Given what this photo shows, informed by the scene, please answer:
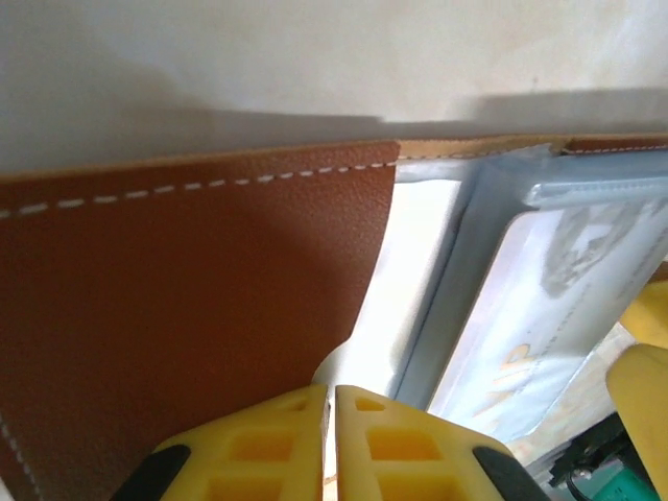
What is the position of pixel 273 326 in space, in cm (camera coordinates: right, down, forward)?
(-0.9, 1.2, 6.9)

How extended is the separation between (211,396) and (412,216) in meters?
0.046

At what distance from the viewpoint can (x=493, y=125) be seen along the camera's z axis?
74mm

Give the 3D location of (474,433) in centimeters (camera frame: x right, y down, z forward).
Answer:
(2.4, 3.0, 6.7)

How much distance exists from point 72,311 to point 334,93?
4.4cm

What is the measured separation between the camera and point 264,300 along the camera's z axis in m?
0.065

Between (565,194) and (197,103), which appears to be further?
(565,194)

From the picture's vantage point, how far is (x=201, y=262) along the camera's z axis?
0.056 m

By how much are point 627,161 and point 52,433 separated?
11.0 centimetres

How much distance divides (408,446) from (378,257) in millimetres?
33

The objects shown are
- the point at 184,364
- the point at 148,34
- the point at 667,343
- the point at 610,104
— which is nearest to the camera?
the point at 148,34

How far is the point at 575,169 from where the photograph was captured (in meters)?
0.072

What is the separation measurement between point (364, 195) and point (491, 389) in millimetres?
71

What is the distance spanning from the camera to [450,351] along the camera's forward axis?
0.085 m

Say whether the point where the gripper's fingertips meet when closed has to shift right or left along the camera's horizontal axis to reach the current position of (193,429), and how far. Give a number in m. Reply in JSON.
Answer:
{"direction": "left", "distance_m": 0.024}

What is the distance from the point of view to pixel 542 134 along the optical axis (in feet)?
0.268

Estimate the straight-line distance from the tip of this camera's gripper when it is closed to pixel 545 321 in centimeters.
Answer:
5.3

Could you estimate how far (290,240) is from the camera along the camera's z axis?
0.061 m

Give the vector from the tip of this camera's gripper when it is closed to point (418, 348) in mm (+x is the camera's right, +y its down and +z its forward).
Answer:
(20, -12, 2)

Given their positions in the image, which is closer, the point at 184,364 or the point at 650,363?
the point at 184,364

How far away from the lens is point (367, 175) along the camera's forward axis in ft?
0.203

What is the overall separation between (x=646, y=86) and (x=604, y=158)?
0.084 ft

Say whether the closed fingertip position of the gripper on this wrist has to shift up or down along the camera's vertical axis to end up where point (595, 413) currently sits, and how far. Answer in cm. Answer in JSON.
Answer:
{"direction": "down", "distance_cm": 8.1}

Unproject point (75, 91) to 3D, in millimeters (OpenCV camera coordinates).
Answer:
(-26, -17, 42)

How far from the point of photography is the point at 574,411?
0.830 ft

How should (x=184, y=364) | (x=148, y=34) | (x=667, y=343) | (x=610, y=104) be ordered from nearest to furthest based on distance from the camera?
(x=148, y=34), (x=184, y=364), (x=610, y=104), (x=667, y=343)

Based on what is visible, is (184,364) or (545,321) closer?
(184,364)
